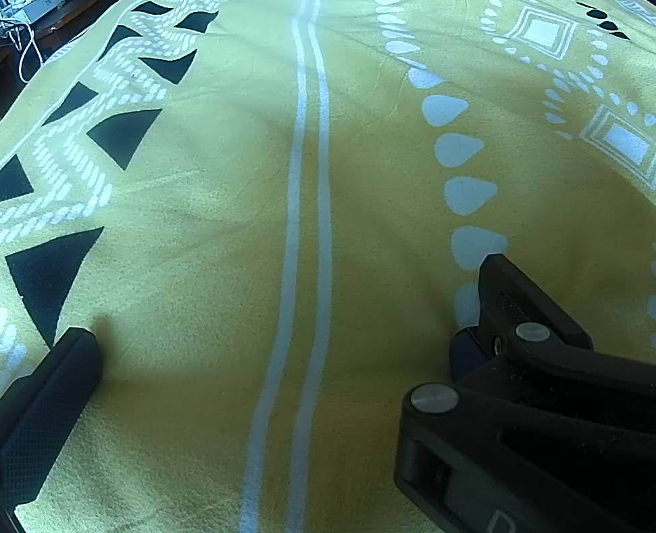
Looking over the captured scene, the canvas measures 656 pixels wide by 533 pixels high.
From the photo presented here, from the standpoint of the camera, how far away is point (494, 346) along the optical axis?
3.89 inches

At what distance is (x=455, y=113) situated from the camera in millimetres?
175

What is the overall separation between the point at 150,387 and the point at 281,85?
0.522 feet

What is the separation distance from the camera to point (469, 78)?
19.8 centimetres

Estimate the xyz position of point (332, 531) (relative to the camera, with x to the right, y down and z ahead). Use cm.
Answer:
(0.3, 6.6, 8.8)

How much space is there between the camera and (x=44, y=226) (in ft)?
0.454

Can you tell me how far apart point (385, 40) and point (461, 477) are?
0.241 m

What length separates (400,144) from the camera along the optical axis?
0.166 meters

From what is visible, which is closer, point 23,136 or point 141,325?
point 141,325

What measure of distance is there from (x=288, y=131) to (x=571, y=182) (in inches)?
4.87

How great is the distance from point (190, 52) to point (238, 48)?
0.033 metres

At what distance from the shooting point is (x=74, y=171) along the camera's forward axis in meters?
0.159

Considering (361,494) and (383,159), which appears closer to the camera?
(361,494)

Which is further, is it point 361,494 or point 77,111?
point 77,111

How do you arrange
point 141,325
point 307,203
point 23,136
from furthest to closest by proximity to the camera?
1. point 23,136
2. point 307,203
3. point 141,325

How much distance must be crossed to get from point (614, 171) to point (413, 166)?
0.311ft

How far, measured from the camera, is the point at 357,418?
0.348ft

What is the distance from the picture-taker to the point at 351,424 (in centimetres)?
10.5

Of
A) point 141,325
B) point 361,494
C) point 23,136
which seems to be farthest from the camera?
point 23,136

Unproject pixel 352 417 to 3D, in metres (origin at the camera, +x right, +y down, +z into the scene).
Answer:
(0.007, 0.040, 0.106)

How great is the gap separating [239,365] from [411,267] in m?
0.062

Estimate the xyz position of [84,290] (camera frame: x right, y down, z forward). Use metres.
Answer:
(-0.081, 0.010, 0.123)

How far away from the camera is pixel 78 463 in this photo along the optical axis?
8.8cm
